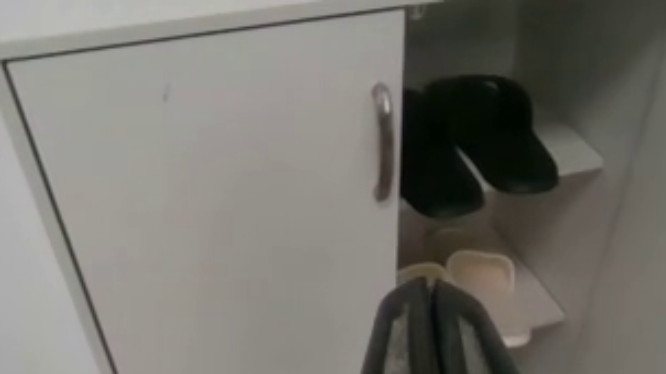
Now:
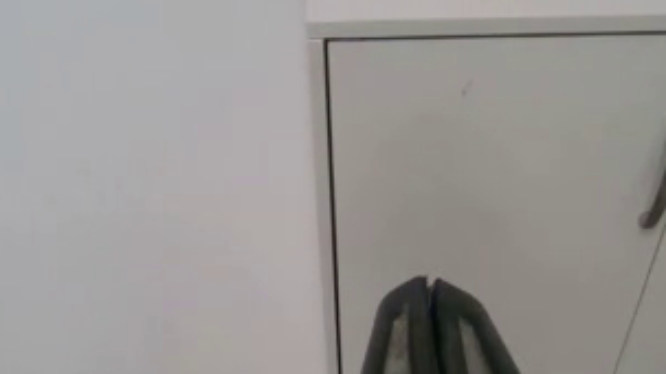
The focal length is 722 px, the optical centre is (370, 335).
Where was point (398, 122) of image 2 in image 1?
[104, 135]
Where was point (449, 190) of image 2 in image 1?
[179, 194]
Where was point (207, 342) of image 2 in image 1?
out of view
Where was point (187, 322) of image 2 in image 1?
out of view
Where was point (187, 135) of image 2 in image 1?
out of view
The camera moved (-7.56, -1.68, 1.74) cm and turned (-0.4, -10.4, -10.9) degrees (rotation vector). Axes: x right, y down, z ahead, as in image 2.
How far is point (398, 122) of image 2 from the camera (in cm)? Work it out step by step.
In image 1: (104, 135)
Lens distortion: small
Without the rotation = (104, 135) rotated by (0.4, 10.4, 10.9) degrees = (284, 106)
Parallax in x = 284 − 398 = -114 px
Pixels from centre = 284 − 370 = -86 px
Depth = (focal length × move right − pixels from centre × move ahead) / parallax = (722 × (-7.56) − (-86) × 1.74) / (-114) = (-5458.32 − (-149.64)) / (-114) = -5308.68 / (-114) = 46.6 cm
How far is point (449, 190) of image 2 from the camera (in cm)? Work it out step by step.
In image 1: (179, 194)
Lens distortion: small
Without the rotation = (179, 194) rotated by (0.4, 10.4, 10.9) degrees = (343, 172)
Parallax in x = 343 − 449 = -106 px
Pixels from centre = 343 − 370 = -27 px
Depth = (focal length × move right − pixels from centre × move ahead) / parallax = (722 × (-7.56) − (-27) × 1.74) / (-106) = (-5458.32 − (-46.98)) / (-106) = -5411.34 / (-106) = 51.1 cm
